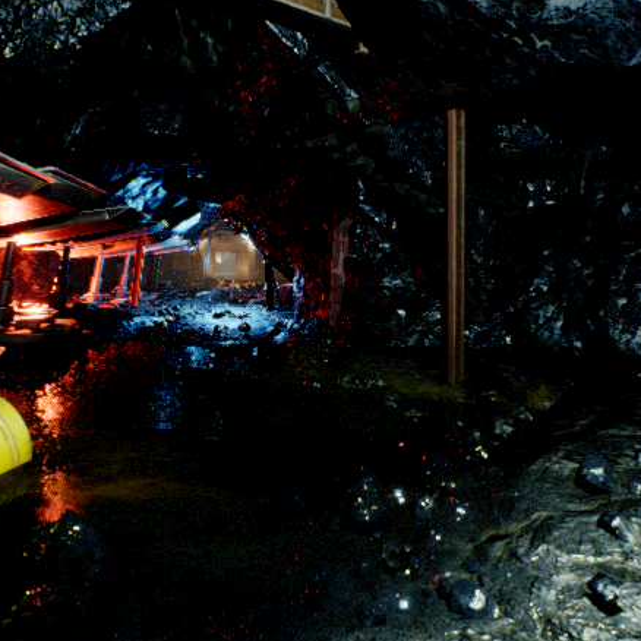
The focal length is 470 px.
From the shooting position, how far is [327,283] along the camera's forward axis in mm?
10082

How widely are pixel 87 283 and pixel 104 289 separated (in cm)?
86

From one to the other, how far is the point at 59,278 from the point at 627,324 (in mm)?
10974

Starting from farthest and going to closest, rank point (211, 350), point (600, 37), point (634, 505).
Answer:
point (211, 350)
point (600, 37)
point (634, 505)

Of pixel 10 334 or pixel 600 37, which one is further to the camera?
pixel 10 334

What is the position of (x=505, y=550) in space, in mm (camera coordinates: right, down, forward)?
(967, 1219, 2666)

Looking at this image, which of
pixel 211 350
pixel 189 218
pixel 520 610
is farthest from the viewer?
pixel 189 218

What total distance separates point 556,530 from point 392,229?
5.81 metres

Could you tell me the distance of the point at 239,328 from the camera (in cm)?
1024

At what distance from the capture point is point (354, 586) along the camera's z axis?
101 inches

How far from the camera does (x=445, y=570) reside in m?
2.64

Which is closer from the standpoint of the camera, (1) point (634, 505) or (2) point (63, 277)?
(1) point (634, 505)

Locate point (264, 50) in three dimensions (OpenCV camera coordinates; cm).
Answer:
(-74, -344, 574)

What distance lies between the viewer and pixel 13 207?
4898 mm

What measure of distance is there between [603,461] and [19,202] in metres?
5.67

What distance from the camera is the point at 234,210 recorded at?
441 inches

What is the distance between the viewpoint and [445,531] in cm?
301

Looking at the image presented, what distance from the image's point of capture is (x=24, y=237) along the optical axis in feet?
24.0

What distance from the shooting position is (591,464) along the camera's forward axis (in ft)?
10.0

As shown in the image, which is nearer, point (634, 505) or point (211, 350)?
point (634, 505)

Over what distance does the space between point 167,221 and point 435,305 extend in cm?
787

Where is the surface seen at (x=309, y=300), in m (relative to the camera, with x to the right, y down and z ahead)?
(-0.33, -0.51, 11.08)

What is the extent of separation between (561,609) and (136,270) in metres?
11.9
